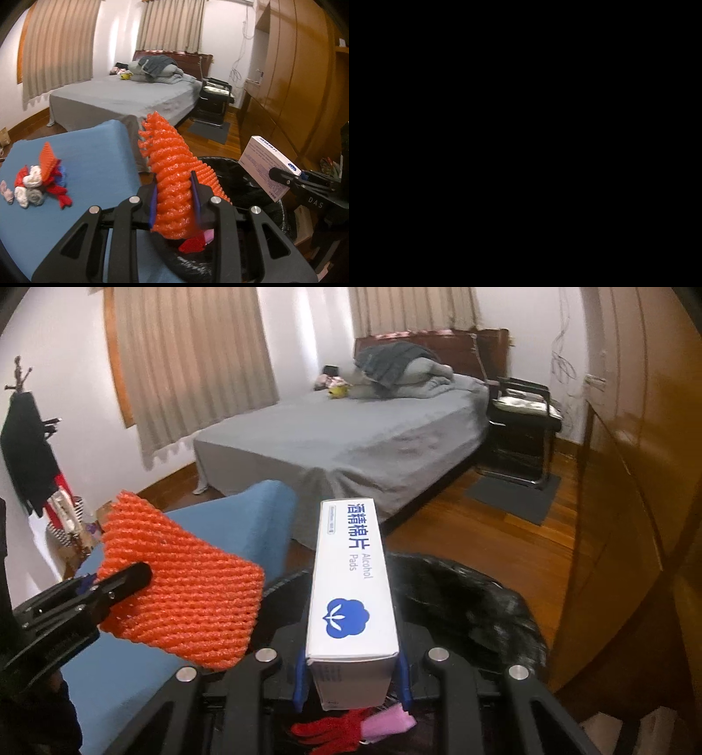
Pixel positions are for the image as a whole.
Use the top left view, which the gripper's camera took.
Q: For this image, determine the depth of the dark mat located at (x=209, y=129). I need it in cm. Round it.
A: 174 centimeters.
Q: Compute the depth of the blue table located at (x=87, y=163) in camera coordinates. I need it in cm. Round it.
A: 31 centimeters.
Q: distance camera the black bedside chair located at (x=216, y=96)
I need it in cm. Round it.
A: 161 centimeters.
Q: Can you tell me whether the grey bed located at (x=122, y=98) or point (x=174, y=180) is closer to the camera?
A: Point (x=174, y=180).
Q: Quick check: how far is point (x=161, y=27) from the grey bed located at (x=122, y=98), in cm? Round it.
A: 241 centimeters.
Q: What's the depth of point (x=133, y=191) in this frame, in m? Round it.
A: 0.28 meters.
